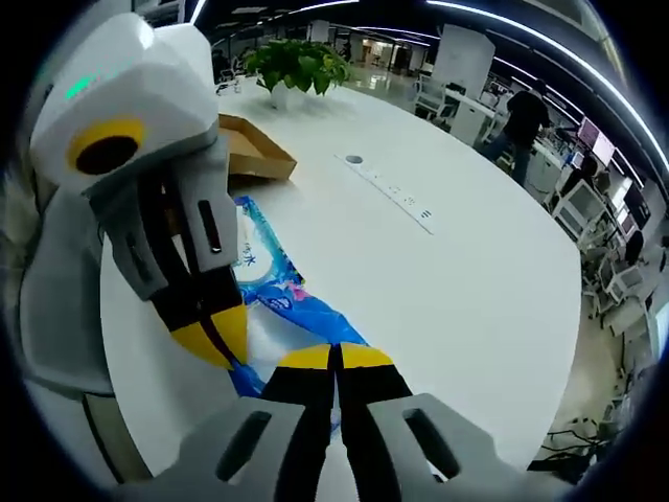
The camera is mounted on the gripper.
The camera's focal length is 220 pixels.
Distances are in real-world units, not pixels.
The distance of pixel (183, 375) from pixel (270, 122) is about 69.5 centimetres.
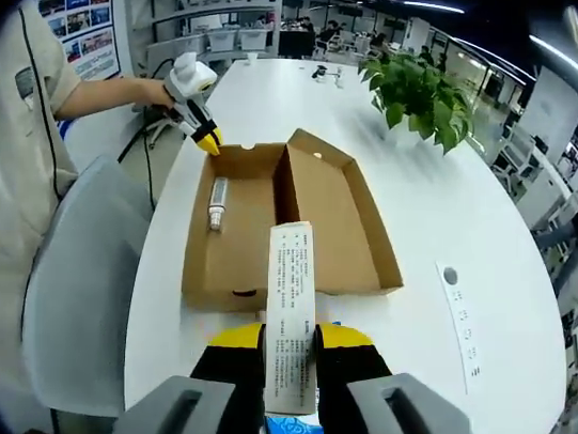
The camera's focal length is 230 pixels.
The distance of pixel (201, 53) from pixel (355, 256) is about 259.2 centimetres.
